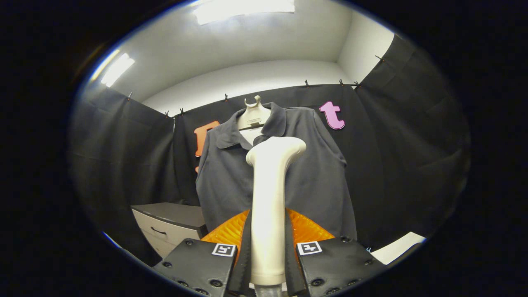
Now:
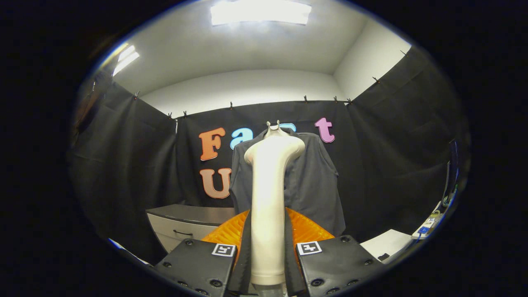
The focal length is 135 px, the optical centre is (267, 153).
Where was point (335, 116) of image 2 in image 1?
[343, 100]
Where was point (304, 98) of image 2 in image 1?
[305, 83]
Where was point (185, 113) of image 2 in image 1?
[181, 110]
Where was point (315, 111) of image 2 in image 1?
[319, 95]
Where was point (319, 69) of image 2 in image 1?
[322, 57]
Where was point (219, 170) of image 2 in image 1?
hidden
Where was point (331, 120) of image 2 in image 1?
[339, 104]
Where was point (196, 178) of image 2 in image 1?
[194, 176]
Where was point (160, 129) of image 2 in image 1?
[156, 128]
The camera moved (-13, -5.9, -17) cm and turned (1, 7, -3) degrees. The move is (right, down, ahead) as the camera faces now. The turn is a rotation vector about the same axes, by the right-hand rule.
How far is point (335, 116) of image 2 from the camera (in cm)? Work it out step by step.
Match in image 1: (343, 100)
Lens distortion: too large to triangulate
Depth by eye ≈ 128.1 cm
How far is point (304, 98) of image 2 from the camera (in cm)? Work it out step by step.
Match in image 1: (305, 83)
Lens distortion: too large to triangulate
Depth by eye ≈ 135.3 cm
